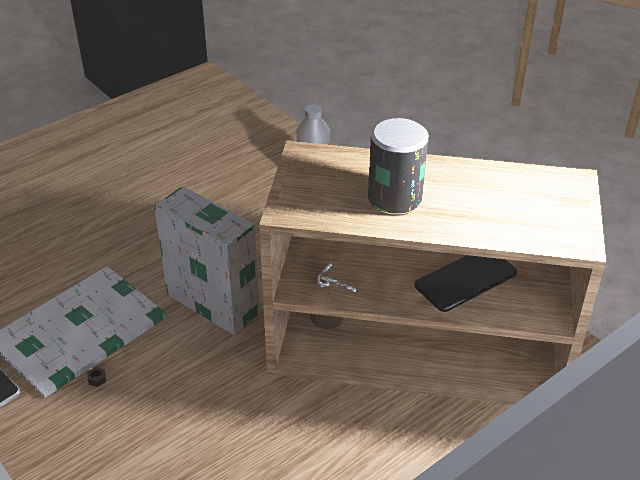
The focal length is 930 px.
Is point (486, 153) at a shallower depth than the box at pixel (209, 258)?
no
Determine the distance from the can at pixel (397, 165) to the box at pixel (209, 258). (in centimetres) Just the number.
37
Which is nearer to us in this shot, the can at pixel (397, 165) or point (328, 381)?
can at pixel (397, 165)
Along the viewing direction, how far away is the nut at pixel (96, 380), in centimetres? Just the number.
140
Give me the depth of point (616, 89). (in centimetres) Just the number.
318
